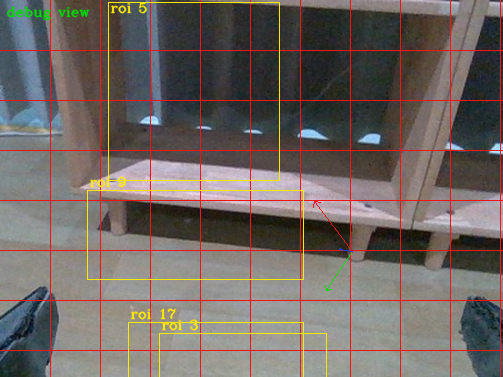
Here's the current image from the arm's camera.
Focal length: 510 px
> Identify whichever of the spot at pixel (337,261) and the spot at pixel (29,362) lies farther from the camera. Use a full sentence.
For the spot at pixel (337,261) versus the spot at pixel (29,362), the deeper object is the spot at pixel (337,261).
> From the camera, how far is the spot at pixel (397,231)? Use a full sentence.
In camera coordinates, the spot at pixel (397,231) has a depth of 101.4 cm.
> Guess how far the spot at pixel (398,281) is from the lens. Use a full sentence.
The spot at pixel (398,281) is at a depth of 90.4 cm.
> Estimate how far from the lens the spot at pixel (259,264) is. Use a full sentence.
The depth of the spot at pixel (259,264) is 91.9 cm.
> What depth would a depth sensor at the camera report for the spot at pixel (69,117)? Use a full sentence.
The camera is separated from the spot at pixel (69,117) by 87.8 cm.
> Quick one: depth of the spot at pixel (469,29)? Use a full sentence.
Judging by eye, the spot at pixel (469,29) is 71.2 cm from the camera.
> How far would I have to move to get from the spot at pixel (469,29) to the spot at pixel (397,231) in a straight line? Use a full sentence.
Going straight from the spot at pixel (469,29) to the spot at pixel (397,231) covers 42.4 cm.
